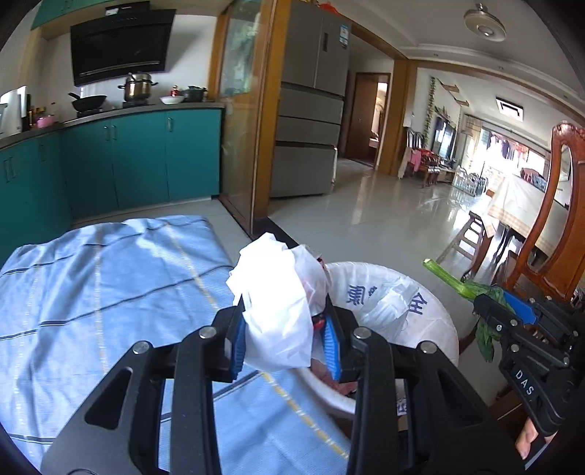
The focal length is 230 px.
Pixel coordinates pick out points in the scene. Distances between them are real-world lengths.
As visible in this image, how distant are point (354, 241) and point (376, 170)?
3.062 metres

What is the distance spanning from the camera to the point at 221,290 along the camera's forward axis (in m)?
0.289

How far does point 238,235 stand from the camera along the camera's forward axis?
1.371 meters

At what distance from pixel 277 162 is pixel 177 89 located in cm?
114.7

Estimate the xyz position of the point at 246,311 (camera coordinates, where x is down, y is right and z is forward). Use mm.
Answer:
(34, -17, 95)

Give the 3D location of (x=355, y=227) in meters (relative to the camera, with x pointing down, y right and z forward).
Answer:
(-0.057, 0.552, 1.674)

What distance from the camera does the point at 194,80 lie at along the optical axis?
1603mm

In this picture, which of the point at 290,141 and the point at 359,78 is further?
the point at 359,78

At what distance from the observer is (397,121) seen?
3378 mm

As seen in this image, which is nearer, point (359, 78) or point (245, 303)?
point (245, 303)

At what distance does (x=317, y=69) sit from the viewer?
147.5 cm

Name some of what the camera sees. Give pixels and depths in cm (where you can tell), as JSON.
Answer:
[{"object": "wooden chair", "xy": [556, 205]}, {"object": "crumpled white plastic bag", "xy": [278, 303], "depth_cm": 9.6}]

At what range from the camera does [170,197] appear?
158.5 cm

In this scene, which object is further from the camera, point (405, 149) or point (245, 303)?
point (405, 149)

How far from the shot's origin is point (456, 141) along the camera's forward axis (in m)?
4.450

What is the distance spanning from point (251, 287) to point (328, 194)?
2.244 meters

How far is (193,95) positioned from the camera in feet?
4.658

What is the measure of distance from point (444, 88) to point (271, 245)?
6.208m
